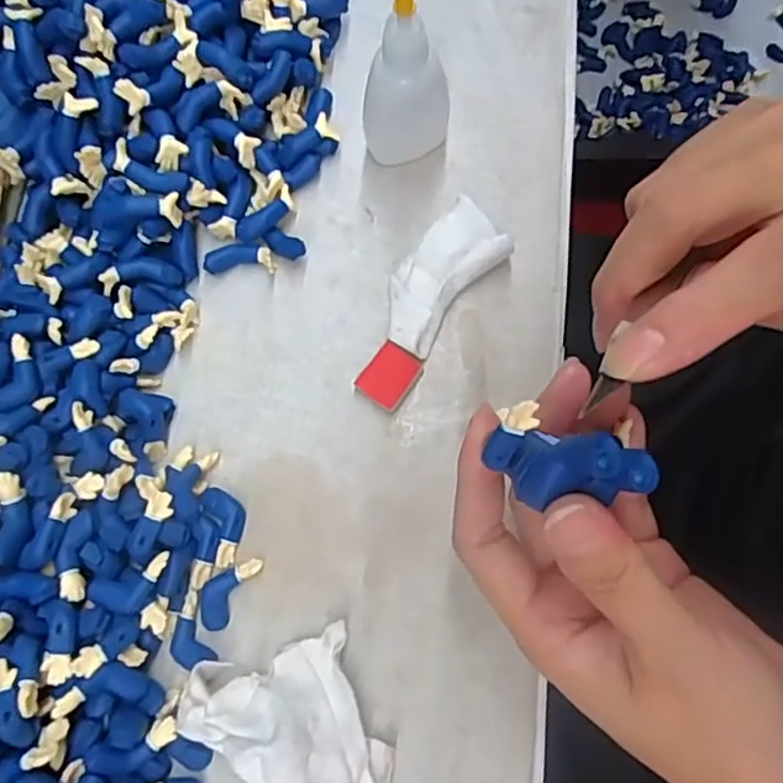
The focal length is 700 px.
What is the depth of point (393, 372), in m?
0.267
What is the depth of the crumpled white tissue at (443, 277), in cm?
27.4
